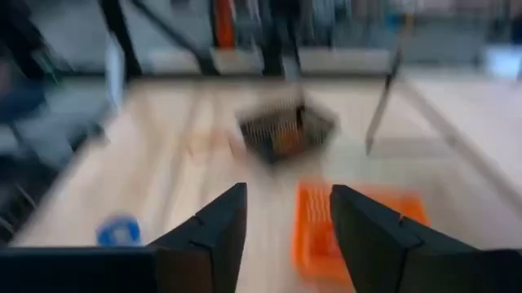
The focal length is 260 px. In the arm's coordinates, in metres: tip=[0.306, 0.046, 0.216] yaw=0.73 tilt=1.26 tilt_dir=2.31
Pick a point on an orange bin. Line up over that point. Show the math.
Orange bin: pixel (318, 260)
Spot straight below the gripper: below the image
Gap right in the image ≈ 0.049 m
Gap up in the image ≈ 0.081 m
Image right, in the arm's axes = (cos(yaw), sin(yaw)) = (cos(0.73), sin(0.73)) = (0.745, 0.667)
Image up, in the arm's axes = (-sin(yaw), cos(yaw)) = (-0.667, 0.745)
Move = gap right × image right + gap up × image up = 0.049 × (0.745, 0.667) + 0.081 × (-0.667, 0.745) = (-0.018, 0.093) m
Target = tip + move = (0.306, 0.046) + (-0.018, 0.093) = (0.288, 0.139) m
Distance to move = √((-0.018)² + 0.093²) = 0.095 m
Lined up before moving (within 0.02 m)? 0.095 ≥ 0.02, so no
